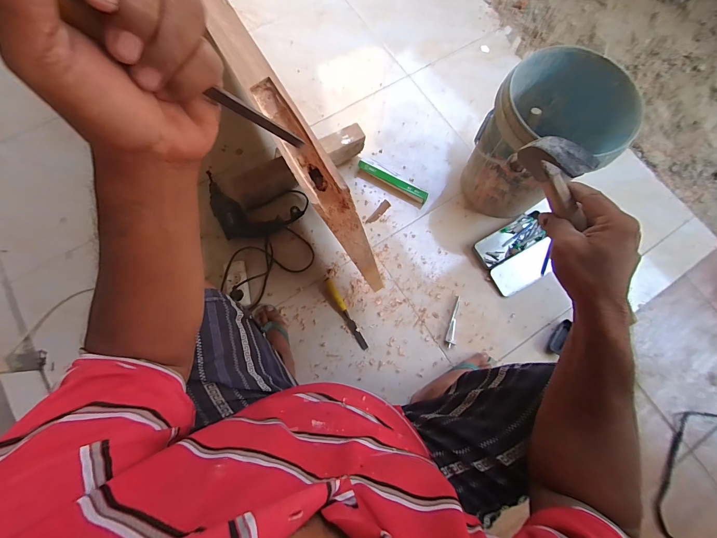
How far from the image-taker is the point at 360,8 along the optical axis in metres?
1.222

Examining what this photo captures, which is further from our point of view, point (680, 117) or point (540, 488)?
point (680, 117)

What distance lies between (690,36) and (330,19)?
147.4 centimetres

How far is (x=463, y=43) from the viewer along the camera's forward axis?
1210 mm

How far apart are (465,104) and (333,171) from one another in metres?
1.087

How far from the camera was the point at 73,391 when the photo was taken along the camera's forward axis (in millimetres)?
252

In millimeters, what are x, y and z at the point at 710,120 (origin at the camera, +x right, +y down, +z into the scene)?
(1369, -579, 1174)

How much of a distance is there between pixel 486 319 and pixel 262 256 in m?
0.718

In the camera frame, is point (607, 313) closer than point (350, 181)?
Yes

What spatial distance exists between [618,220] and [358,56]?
1198 mm

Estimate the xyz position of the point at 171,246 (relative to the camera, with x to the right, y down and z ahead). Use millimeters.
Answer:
(-164, -20, 264)

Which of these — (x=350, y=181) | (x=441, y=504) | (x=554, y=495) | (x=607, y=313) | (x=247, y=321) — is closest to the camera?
(x=441, y=504)

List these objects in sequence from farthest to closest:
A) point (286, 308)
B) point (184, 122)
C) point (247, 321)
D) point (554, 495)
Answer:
point (286, 308), point (247, 321), point (554, 495), point (184, 122)

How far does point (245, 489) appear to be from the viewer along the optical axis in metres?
0.238

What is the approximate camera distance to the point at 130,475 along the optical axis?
22.3 cm

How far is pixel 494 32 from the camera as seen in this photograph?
1.230m

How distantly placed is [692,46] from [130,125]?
2004 millimetres

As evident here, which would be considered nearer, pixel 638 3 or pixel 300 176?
pixel 300 176

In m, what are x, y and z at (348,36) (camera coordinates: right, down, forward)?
(-0.038, -0.926, 1.199)

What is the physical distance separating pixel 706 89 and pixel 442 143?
1.111 metres

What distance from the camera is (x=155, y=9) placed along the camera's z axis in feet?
0.502

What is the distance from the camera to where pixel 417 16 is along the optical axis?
1.236m

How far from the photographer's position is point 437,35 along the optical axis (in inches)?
48.16
